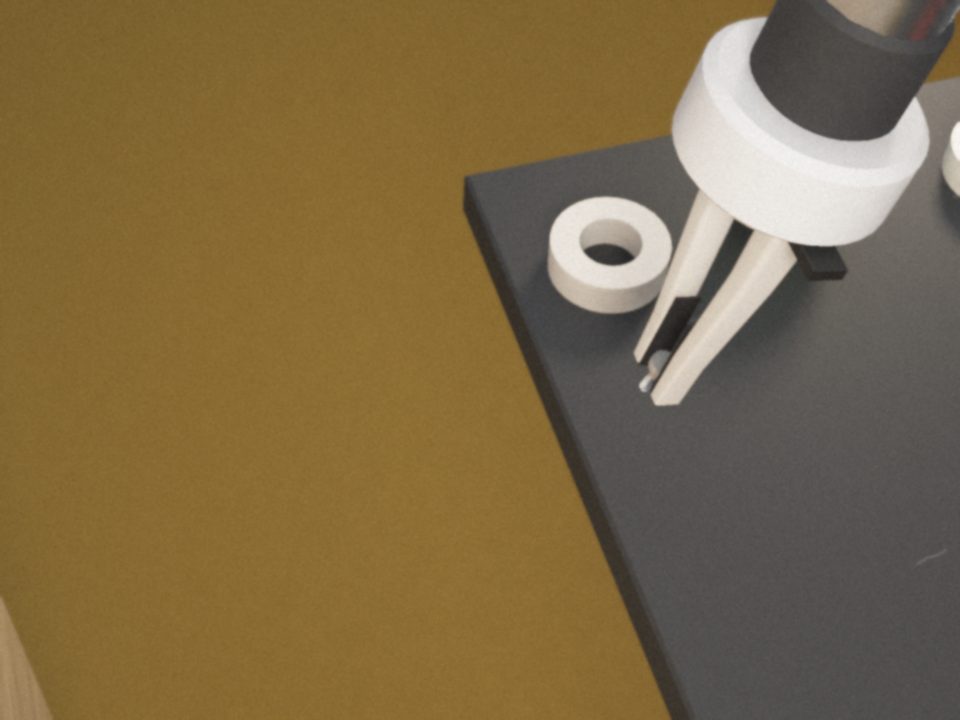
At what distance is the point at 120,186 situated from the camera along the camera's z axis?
1948 mm

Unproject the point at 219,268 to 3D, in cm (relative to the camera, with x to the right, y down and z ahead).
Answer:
(-30.9, -10.8, 187.4)

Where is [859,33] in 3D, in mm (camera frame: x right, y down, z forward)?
(118, -101, 492)

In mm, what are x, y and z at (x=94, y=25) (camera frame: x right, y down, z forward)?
(-518, -449, 2123)

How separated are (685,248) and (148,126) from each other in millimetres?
1503

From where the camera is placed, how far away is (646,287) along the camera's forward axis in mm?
777

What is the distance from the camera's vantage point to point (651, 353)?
0.655m

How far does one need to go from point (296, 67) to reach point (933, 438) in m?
1.479

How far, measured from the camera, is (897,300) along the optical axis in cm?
79.6

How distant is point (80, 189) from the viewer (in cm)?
194.2

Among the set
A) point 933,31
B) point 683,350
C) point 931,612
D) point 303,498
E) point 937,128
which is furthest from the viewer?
point 303,498

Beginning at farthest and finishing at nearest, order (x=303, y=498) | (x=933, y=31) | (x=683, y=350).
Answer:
1. (x=303, y=498)
2. (x=683, y=350)
3. (x=933, y=31)

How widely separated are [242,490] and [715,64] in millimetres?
1225

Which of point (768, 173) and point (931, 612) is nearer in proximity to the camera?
point (768, 173)

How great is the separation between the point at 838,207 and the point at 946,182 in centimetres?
35.1

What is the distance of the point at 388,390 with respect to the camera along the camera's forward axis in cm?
177.5

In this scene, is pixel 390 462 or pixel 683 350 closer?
pixel 683 350

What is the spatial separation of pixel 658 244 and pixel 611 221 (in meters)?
0.028

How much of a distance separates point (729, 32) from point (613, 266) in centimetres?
24.2

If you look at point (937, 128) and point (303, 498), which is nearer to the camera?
point (937, 128)

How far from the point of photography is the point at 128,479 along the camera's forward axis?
1.691 metres

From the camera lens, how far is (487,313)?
1.847 meters

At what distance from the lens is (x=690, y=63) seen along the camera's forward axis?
212.0 cm
